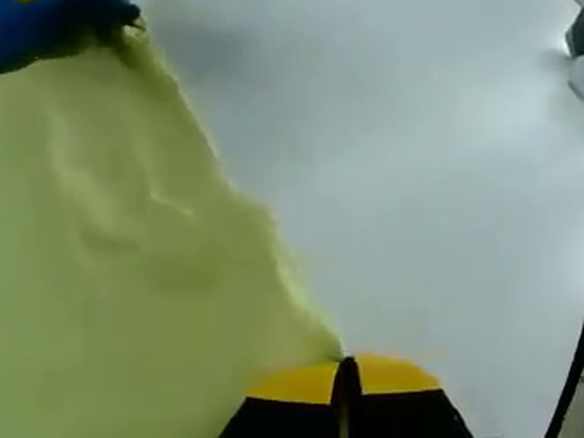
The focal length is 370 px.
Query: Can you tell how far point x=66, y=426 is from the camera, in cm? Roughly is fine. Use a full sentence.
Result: The distance between the lens and point x=66, y=426 is 8 cm.
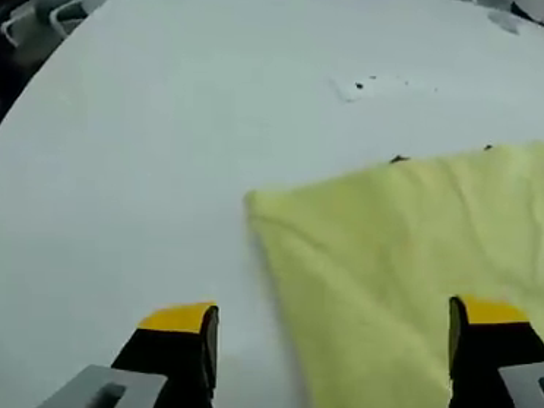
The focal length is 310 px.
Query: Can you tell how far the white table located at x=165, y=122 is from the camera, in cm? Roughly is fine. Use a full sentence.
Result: The distance between the lens and the white table located at x=165, y=122 is 29 cm.
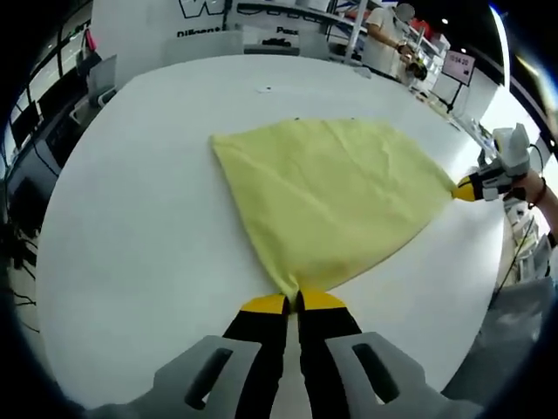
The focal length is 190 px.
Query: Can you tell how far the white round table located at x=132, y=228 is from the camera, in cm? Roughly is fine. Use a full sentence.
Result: The distance between the lens and the white round table located at x=132, y=228 is 13 cm.
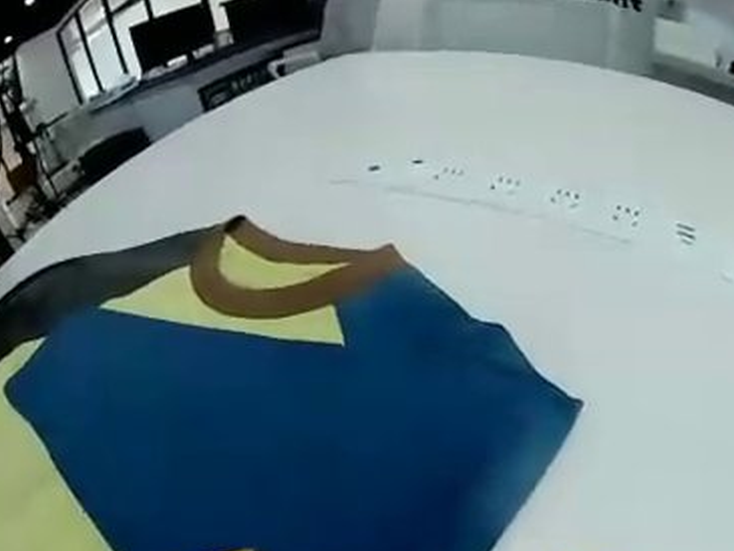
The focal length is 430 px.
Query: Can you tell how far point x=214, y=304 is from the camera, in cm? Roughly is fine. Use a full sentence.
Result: The distance between the lens and point x=214, y=304 is 22 cm.
